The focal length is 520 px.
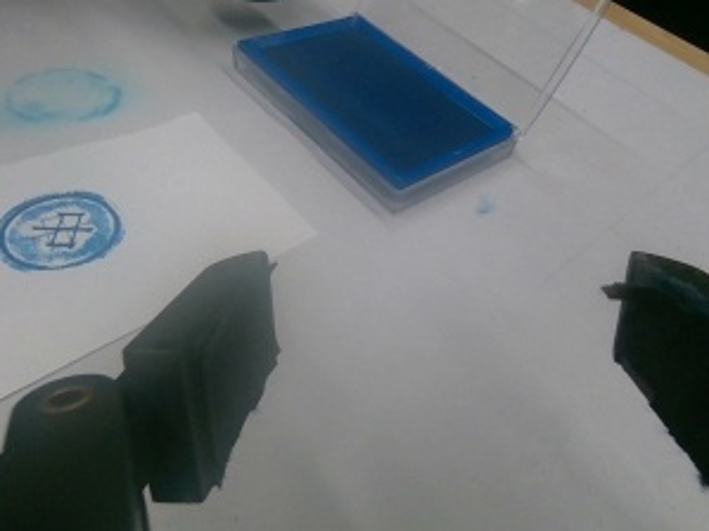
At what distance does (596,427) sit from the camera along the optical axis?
176 mm

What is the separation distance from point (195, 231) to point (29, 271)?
58mm

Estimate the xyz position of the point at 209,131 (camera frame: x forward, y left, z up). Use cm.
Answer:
(25.7, 6.9, 6.5)

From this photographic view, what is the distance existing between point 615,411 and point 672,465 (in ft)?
0.08

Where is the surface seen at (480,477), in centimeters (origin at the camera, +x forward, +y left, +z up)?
(16.2, -4.0, -6.8)

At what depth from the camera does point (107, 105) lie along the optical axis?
0.26m

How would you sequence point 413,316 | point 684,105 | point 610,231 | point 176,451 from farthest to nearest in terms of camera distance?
point 684,105 > point 610,231 > point 413,316 > point 176,451

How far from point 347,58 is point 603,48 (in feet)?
0.71

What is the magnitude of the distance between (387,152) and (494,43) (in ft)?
0.58

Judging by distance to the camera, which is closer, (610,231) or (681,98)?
(610,231)

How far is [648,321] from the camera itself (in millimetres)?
86

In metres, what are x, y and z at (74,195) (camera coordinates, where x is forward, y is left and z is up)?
(0.221, 0.113, 0.028)

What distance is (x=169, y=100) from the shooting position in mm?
270

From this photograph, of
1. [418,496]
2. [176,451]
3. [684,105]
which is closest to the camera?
[176,451]

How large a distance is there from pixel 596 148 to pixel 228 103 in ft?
0.68

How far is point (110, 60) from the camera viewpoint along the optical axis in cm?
28.6

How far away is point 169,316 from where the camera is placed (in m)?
0.08

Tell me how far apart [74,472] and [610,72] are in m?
0.40

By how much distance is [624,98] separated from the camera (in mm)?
330

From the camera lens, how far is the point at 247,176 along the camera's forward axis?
0.24 meters

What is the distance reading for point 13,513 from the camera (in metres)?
0.05

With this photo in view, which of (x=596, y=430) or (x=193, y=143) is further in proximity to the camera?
(x=193, y=143)

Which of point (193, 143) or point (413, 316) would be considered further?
point (193, 143)
